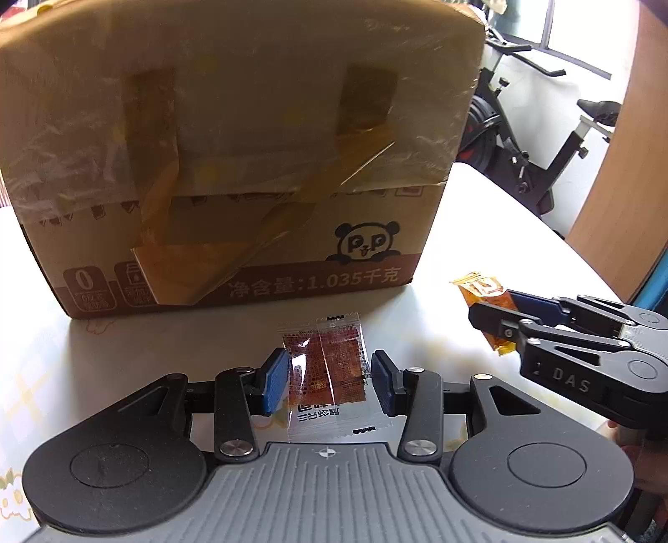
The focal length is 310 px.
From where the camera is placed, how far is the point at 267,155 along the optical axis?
0.438 ft

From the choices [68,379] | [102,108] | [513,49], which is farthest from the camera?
[513,49]

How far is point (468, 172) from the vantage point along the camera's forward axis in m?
0.46

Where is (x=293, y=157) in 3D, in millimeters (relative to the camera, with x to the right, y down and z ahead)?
(-16, -59, 139)

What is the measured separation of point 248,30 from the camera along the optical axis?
9.5 cm

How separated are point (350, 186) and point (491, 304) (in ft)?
0.37

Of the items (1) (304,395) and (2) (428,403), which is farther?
(1) (304,395)

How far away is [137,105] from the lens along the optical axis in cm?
10.2

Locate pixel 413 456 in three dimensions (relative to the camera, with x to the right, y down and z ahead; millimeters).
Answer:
(18, 37, 58)

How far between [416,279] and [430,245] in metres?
0.06

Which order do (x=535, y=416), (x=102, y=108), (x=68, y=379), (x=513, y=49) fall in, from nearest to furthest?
(x=535, y=416)
(x=102, y=108)
(x=68, y=379)
(x=513, y=49)

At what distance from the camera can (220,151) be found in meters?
0.13

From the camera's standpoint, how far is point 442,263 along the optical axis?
25.7 centimetres

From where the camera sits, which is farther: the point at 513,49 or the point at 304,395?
the point at 513,49

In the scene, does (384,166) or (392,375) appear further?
(384,166)

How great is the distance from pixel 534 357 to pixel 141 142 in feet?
0.65

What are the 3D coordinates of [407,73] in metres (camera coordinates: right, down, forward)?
(0.039, -0.103, 0.125)

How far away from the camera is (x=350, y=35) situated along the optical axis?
10.6 centimetres

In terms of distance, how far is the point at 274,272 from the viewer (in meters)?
0.19

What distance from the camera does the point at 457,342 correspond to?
0.636ft

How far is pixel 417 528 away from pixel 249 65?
15.7 centimetres

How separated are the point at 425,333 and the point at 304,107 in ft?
0.50

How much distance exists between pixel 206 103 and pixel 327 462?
13.8 cm
